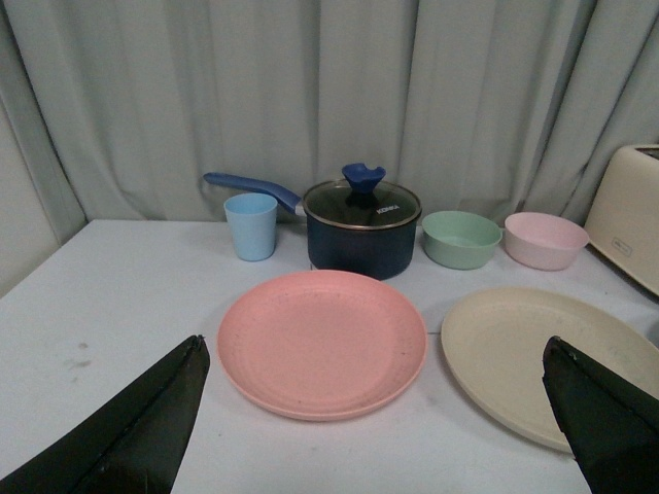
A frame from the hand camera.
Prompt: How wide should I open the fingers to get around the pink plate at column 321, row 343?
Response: around 22.0 cm

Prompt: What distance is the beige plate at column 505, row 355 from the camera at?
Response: around 44.4 cm

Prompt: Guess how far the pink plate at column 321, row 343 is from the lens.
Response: around 46.9 cm

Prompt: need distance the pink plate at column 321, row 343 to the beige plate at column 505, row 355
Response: around 20.1 cm

